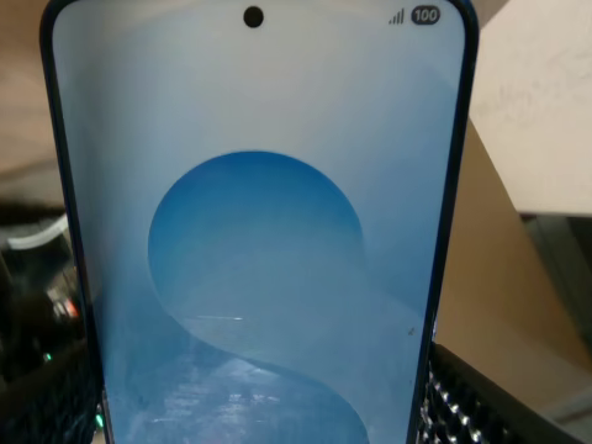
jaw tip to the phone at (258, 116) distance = 6cm
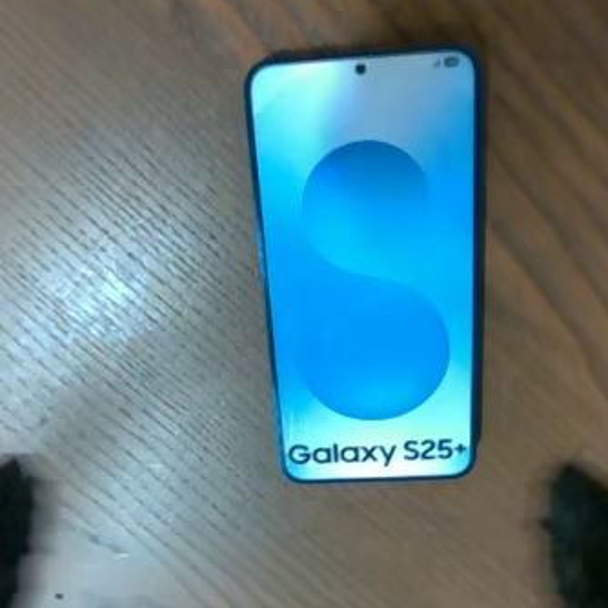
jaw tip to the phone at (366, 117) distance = 13cm
